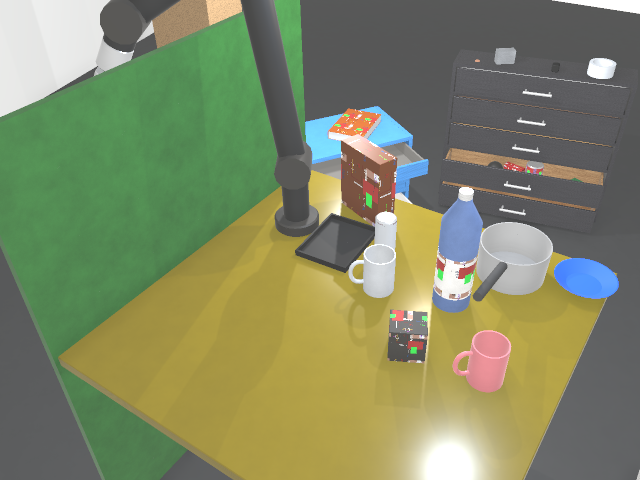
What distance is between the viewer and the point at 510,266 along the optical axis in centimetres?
144.0

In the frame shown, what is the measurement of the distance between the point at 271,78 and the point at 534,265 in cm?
74.7

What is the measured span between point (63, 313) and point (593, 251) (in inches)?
86.51

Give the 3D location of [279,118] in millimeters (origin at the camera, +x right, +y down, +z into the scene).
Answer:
(-98, -294, 1499)

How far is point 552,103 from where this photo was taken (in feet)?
8.49

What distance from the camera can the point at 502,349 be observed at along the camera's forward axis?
126.6cm

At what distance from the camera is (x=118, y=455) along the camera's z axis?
1.67m

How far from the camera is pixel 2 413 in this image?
81.97 inches

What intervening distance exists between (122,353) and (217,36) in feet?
2.49

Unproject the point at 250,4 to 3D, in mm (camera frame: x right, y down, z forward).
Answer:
(-150, -508, 1337)

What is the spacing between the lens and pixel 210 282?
1.55 meters

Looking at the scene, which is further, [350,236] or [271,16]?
[350,236]

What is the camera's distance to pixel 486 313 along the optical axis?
1.44 m

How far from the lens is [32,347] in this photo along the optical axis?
2.31 meters

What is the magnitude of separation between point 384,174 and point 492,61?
1.33m

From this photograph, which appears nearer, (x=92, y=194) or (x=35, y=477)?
(x=92, y=194)

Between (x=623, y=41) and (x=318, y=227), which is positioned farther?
(x=623, y=41)
